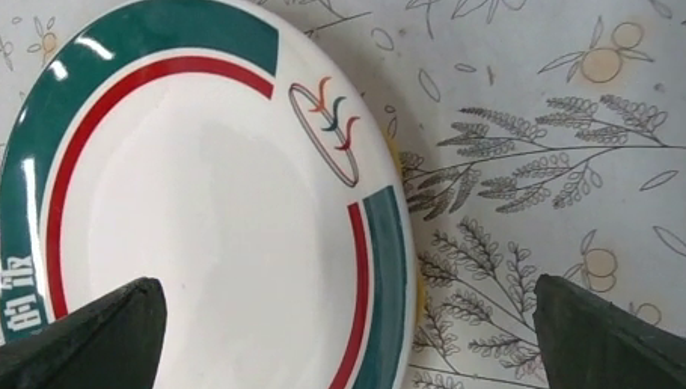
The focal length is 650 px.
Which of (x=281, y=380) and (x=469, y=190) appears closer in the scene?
(x=469, y=190)

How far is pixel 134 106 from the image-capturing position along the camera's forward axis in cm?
26.6

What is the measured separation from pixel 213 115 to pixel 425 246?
0.097 metres

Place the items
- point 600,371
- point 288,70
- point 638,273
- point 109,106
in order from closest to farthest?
point 600,371
point 638,273
point 288,70
point 109,106

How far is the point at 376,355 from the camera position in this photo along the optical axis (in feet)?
0.657

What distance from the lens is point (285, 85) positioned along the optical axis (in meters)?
0.222

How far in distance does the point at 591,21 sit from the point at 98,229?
0.705 ft

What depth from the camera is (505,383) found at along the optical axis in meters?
0.213

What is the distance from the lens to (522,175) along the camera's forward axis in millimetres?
209

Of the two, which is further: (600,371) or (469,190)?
(469,190)

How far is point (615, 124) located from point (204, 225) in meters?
0.160

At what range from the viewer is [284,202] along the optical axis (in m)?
0.246

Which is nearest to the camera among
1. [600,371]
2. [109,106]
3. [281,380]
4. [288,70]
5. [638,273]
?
[600,371]

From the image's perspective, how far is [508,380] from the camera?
0.212 meters

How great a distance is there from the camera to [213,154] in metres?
0.261

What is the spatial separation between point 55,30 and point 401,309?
0.228 meters

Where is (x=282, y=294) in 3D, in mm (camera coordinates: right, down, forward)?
(-23, 38, 248)

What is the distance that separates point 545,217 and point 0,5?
0.290 meters

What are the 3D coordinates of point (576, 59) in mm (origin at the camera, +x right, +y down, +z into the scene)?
(72, -41, 200)

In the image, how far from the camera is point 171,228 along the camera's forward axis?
27.5 centimetres

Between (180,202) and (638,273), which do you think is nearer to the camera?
(638,273)

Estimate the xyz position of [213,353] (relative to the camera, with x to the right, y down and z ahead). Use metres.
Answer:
(-0.053, 0.065, 0.264)

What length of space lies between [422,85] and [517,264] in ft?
0.225
